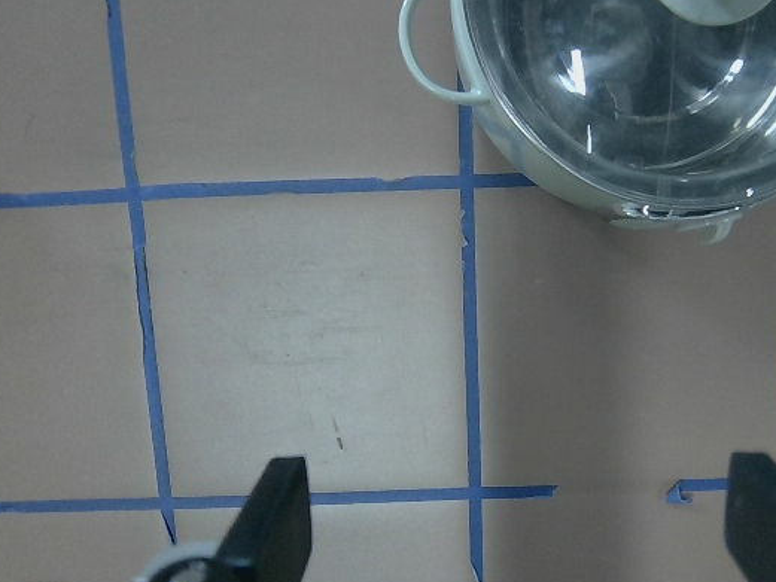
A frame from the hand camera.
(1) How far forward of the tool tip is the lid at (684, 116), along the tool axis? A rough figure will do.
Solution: 31 cm
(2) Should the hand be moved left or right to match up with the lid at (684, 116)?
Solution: right
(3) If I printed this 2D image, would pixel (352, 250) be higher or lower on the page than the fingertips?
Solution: higher
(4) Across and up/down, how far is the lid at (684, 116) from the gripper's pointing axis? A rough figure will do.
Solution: right: 12 cm / up: 10 cm
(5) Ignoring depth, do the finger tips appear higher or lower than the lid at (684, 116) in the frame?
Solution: lower
